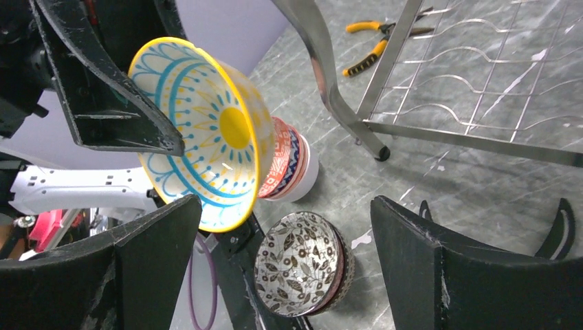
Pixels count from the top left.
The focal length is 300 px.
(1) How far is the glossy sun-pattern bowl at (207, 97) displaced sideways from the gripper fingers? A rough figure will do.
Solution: 6 cm left.
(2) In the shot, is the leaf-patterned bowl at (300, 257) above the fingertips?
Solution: No.
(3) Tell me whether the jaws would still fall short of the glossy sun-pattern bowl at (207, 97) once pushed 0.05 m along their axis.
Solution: Yes.
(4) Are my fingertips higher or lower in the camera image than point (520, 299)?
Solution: Higher.
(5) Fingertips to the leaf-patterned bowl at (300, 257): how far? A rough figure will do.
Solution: 26 cm.
